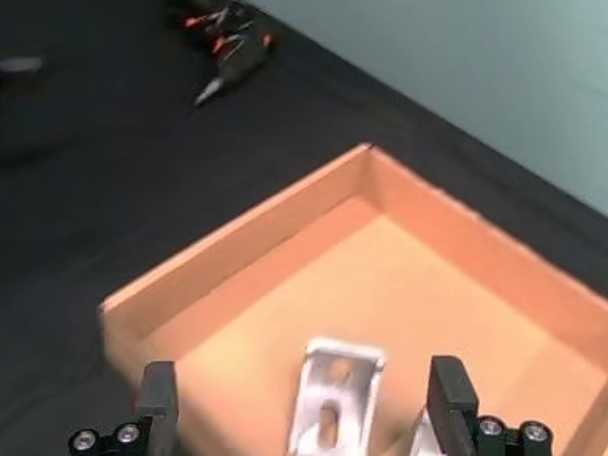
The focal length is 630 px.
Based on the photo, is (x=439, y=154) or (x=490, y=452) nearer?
(x=490, y=452)

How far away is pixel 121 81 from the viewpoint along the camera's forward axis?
18.56 inches

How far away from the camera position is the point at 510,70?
2.460 ft

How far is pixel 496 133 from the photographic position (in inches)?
31.70

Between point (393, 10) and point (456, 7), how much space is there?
0.095 metres

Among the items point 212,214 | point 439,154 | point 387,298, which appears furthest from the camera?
point 439,154

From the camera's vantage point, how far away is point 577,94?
71.0 centimetres

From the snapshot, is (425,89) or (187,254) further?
(425,89)

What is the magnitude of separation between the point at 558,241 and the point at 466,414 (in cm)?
31.3

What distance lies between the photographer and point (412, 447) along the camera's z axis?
29.2cm

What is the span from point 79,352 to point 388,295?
173 mm

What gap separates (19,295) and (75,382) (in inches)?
2.42

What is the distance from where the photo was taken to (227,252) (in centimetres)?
33.8

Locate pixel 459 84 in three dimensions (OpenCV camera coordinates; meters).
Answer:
(0.200, -0.186, 0.807)

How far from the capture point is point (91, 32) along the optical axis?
513 millimetres

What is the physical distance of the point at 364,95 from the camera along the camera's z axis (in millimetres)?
514

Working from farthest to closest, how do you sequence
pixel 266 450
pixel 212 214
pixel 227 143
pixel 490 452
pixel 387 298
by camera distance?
pixel 227 143 > pixel 212 214 > pixel 387 298 > pixel 266 450 > pixel 490 452

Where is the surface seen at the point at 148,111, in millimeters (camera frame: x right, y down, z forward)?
(-116, -87, 452)

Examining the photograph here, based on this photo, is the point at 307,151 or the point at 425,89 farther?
the point at 425,89

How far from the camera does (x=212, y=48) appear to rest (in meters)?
0.508

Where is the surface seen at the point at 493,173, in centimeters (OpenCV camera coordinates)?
(13.9, -4.1, 47.1)

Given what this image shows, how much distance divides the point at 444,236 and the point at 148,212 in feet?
0.601

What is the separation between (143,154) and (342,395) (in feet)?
0.693
